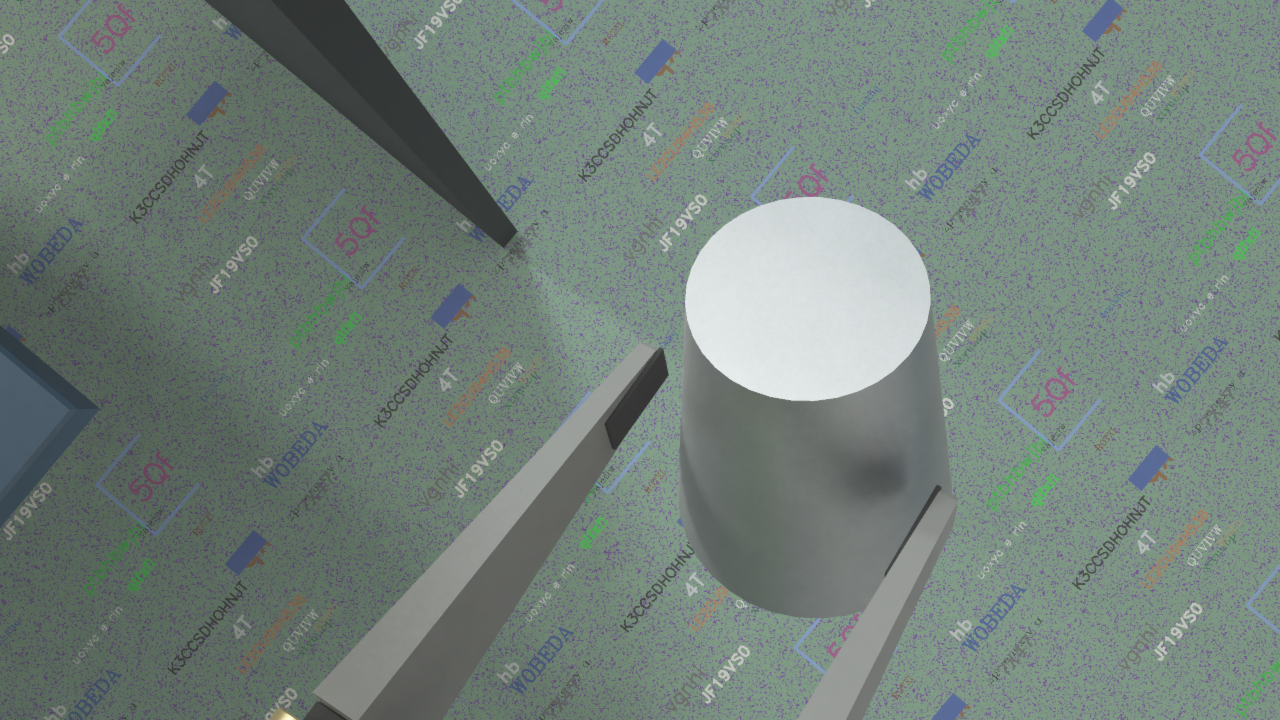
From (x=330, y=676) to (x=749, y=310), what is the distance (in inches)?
4.68

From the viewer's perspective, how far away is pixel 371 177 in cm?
123.5

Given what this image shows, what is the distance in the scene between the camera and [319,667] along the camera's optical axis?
1.224 metres

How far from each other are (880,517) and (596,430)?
7.0 cm

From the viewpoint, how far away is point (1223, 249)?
123.3 centimetres

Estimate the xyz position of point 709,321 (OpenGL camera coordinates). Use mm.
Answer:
(15, 8, -294)

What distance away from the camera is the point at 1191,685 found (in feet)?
4.014

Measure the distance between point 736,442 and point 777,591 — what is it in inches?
2.48

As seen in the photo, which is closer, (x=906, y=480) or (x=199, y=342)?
(x=906, y=480)

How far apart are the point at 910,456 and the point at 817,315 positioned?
0.045m

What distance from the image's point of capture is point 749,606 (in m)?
1.225

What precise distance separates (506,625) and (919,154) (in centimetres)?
56.0

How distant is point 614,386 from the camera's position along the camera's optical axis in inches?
13.16

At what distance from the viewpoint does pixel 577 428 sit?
0.327m

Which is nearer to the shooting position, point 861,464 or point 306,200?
point 861,464

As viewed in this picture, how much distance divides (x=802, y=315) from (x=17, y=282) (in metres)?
1.113

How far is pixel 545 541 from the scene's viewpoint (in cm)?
33.3

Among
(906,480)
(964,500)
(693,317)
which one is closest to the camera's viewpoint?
(693,317)

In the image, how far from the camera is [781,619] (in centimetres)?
122.5

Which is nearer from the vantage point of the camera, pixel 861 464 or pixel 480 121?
pixel 861 464

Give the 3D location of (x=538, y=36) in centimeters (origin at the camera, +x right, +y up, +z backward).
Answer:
(-9.1, 29.1, -123.8)

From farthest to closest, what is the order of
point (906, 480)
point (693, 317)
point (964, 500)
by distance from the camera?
point (964, 500) → point (906, 480) → point (693, 317)

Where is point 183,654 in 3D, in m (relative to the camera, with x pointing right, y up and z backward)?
(-0.406, -0.262, -1.224)
